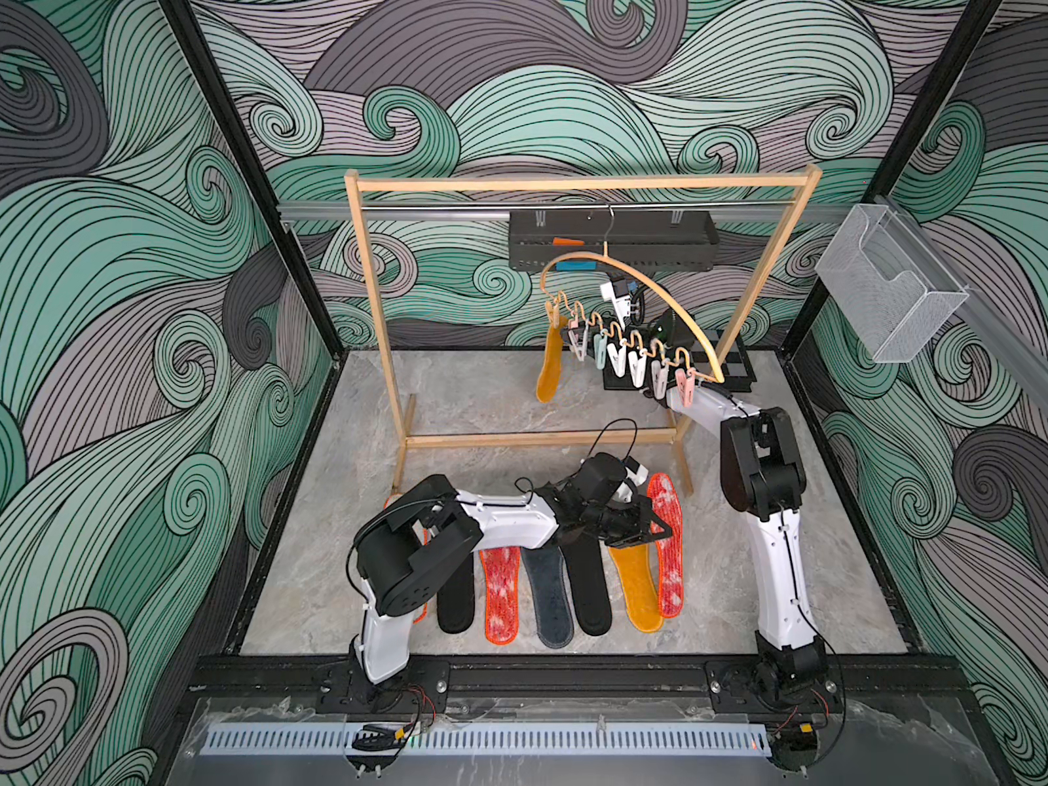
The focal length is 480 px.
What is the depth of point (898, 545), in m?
0.903
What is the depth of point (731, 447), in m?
0.621
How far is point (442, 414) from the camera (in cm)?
110.5
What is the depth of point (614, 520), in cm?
75.1
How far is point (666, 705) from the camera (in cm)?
73.4
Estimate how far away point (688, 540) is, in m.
0.912
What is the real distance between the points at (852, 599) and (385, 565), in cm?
81.5
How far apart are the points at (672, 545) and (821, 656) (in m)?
0.248
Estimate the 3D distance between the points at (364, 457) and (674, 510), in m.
0.649
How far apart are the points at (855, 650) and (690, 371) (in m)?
0.577
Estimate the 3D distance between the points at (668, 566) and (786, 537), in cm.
22.6
